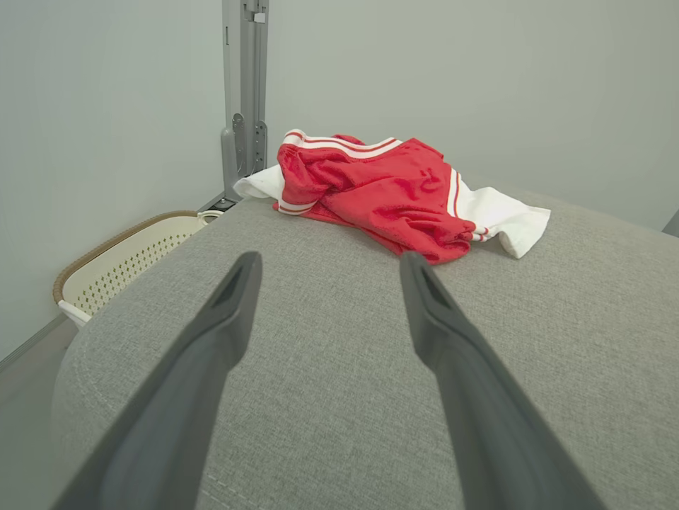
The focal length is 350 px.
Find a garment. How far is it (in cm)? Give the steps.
Pixel: (384, 188)
Edge pixels: (278, 150), (534, 242)
Span in the image = sqrt((534 - 278)^2 + (242 - 150)^2) = 272 px
Physical span ≈ 26.1 cm
Depth = focal length * physical span / span in the image = 350 * 26.1 / 272 = 33.6 cm
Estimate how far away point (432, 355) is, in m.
0.080
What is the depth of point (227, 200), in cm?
94.9
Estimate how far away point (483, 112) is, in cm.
72.4
